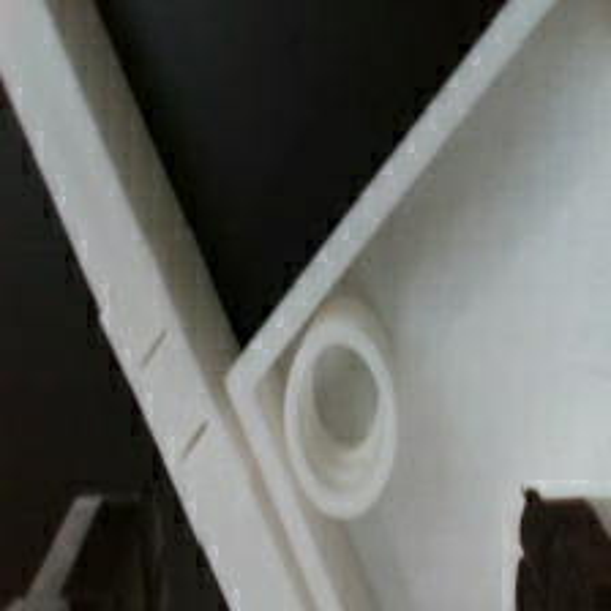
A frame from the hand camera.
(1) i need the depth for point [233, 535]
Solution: about 13.7 centimetres
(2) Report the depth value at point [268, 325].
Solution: about 12.9 centimetres
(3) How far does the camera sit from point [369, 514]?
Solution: about 15.5 centimetres
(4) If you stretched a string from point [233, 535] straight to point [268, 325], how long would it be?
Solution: about 4.1 centimetres
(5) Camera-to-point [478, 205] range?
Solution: about 14.0 centimetres
